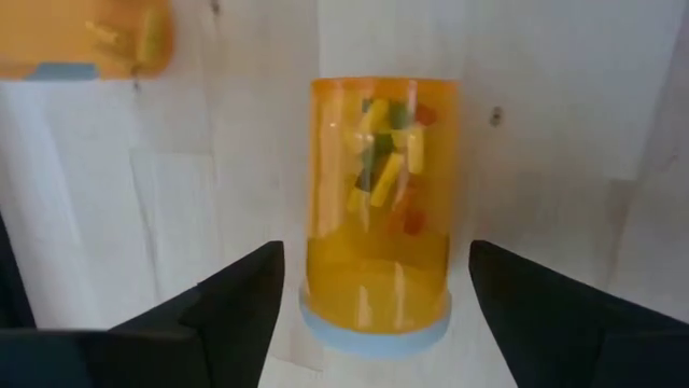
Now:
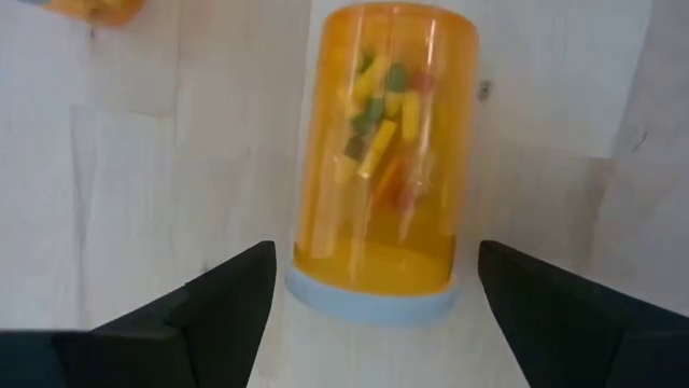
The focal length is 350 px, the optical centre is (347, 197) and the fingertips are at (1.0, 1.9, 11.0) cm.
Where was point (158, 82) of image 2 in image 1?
[195, 124]
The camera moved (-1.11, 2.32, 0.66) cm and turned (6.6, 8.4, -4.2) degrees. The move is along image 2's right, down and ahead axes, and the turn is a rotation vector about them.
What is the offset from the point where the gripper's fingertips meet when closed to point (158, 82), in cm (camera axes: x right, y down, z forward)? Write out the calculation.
Same point in image 1: (195, 124)
Lens distortion: small
Corrected for the turn = (195, 124) rotated by (-6.6, -8.4, 4.2) degrees = (138, 148)
Parallax in y = 148 − 82 = 66 px
Pixels from centre = 148 − 197 = -49 px
Depth = (focal length × move down − pixels from centre × move ahead) ÷ parallax = (350 × 2.32 − (-49) × 0.66) ÷ 66 = (812 − (-32.34)) ÷ 66 = 844.34 ÷ 66 = 12.8 cm
Right of the camera = (x − centre x) × depth ÷ focal length = (158 − 347) × 12.8 ÷ 350 = -6.9 cm
Down from the camera = (y − centre y) × depth ÷ focal length = (82 − 197) × 12.8 ÷ 350 = -4.2 cm
From the fingertips = (right, down, depth) − fingertips = (-6.9, -4.2, 12.8) − (1.0, 1.9, 11.0) = (-7.9, -6.1, 1.8) cm
Between the fingers? no
